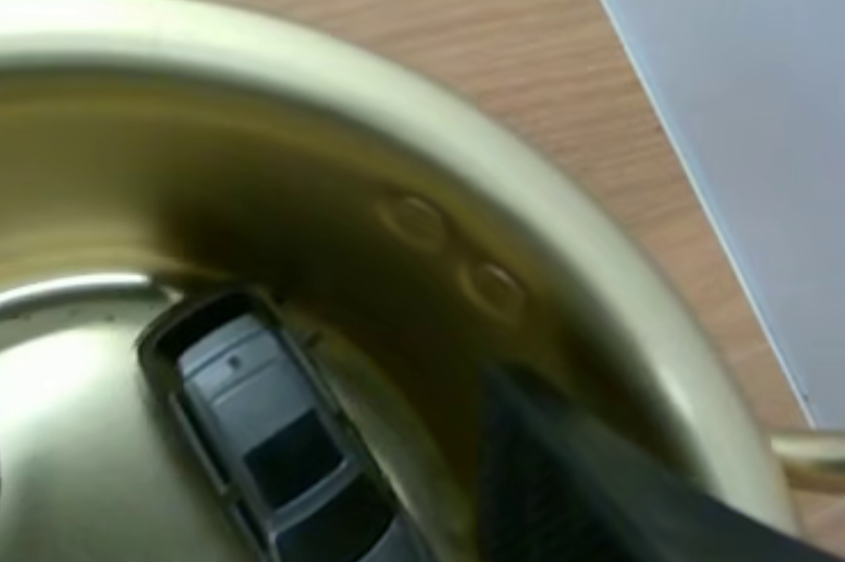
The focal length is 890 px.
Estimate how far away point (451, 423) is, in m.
0.151
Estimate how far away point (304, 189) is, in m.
0.124
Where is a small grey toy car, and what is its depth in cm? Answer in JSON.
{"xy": [297, 478], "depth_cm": 13.7}
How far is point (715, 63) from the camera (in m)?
0.181
